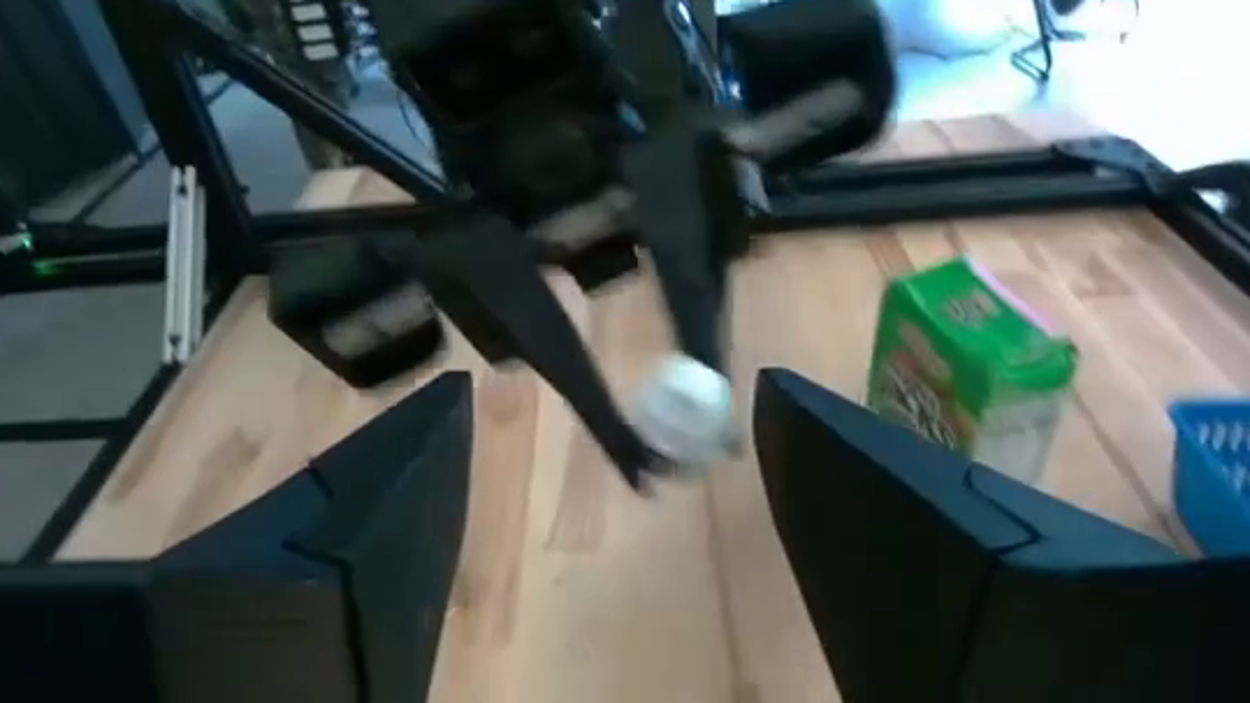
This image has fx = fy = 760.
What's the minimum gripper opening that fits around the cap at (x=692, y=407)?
I'd put it at 0.024 m.
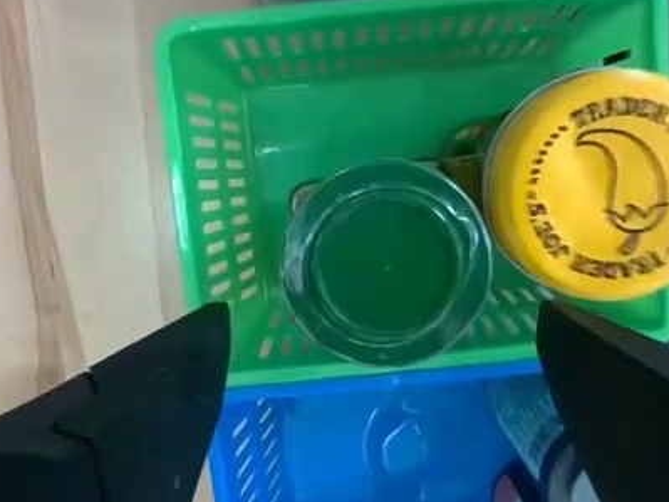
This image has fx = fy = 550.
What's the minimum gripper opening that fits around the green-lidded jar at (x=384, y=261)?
I'd put it at 0.044 m.
